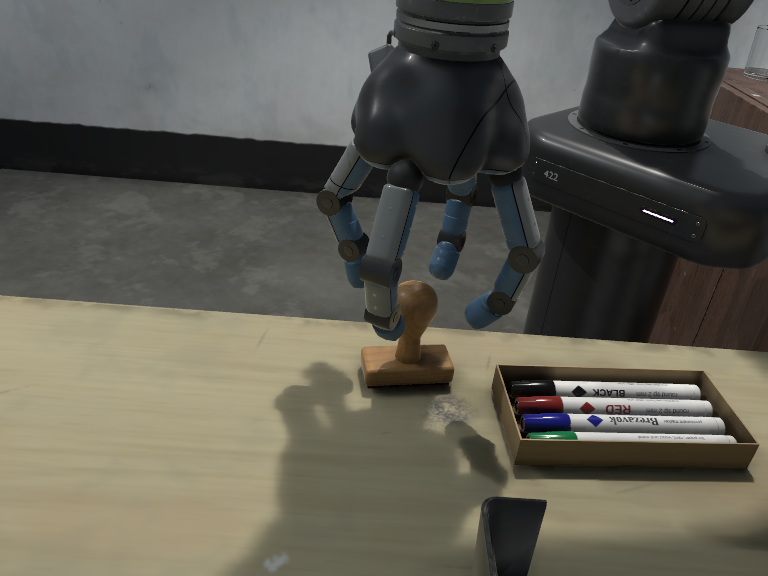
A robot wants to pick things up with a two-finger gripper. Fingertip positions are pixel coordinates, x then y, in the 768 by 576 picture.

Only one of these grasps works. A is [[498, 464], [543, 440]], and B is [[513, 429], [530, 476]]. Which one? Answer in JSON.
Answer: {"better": "A", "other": "finger_hits_object"}

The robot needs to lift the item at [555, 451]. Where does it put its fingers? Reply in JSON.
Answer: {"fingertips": [[481, 386], [532, 396]]}

